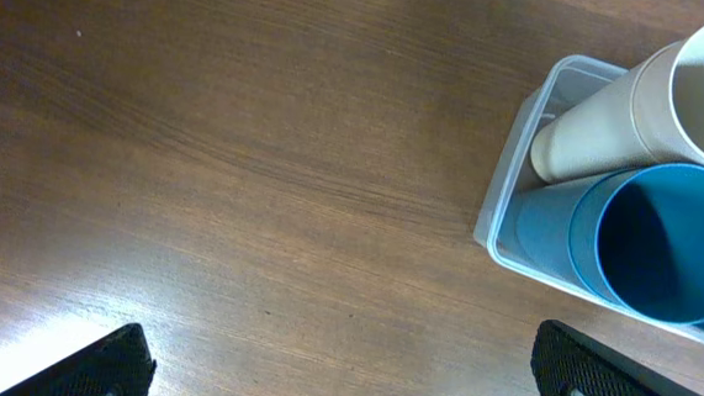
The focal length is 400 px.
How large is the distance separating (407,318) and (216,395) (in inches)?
9.05

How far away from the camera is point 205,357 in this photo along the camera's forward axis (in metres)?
0.44

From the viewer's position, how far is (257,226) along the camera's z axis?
0.44 m

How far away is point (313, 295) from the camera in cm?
43.7

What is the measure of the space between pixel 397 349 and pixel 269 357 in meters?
0.14

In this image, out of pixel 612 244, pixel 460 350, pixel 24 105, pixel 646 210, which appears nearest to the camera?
pixel 646 210

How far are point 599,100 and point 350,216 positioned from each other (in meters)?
0.25

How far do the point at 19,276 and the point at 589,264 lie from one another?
0.57m

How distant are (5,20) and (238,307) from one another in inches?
17.03

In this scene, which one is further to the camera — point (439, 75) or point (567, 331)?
point (439, 75)

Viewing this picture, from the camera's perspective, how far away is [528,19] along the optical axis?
0.43 m

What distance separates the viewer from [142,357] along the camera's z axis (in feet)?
0.30

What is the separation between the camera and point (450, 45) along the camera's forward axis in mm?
435

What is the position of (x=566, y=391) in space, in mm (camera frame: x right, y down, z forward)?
(45, 41, 83)

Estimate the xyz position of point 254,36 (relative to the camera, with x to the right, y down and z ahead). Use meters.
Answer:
(-0.109, -0.180, 0.446)

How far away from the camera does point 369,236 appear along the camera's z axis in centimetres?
43.5

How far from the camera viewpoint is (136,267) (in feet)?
1.47

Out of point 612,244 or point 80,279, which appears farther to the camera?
point 80,279

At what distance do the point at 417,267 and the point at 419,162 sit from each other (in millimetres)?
113

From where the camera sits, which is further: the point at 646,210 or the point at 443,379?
the point at 443,379

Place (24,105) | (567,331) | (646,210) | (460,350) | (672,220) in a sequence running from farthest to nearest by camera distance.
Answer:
(24,105) → (460,350) → (646,210) → (672,220) → (567,331)

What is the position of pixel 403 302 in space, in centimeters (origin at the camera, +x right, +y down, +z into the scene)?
(5.6, 11.3, 43.2)

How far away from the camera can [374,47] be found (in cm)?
43.9
